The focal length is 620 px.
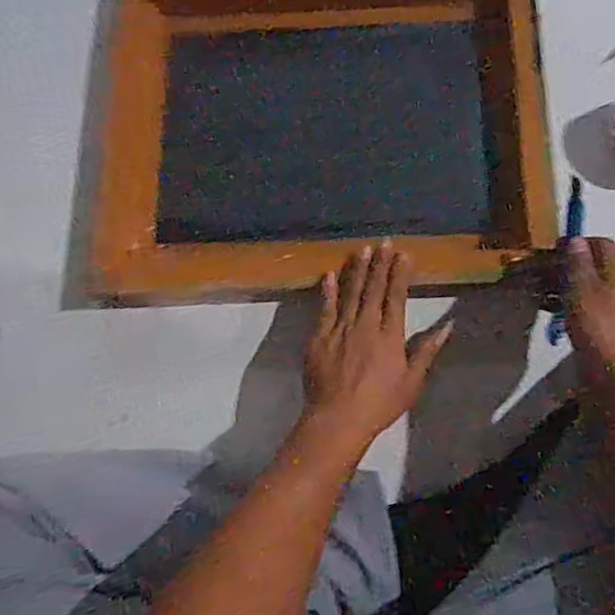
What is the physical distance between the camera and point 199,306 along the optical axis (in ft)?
2.096

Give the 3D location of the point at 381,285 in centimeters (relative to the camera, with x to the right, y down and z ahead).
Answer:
(6.9, -2.1, 57.8)

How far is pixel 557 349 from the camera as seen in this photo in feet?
1.675

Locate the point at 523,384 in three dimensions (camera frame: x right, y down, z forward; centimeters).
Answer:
(18.1, 6.4, 51.9)

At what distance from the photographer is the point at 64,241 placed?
2.172ft

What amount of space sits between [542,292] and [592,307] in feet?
0.155

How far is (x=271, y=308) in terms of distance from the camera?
637 millimetres

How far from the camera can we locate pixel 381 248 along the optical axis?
1.924 feet

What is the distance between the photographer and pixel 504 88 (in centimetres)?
59.0

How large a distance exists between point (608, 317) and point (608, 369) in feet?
0.135

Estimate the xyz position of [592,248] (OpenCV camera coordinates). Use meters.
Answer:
(0.244, -0.050, 0.508)

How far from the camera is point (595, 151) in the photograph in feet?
1.958

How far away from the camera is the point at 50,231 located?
26.16 inches

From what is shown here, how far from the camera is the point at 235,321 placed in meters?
0.637
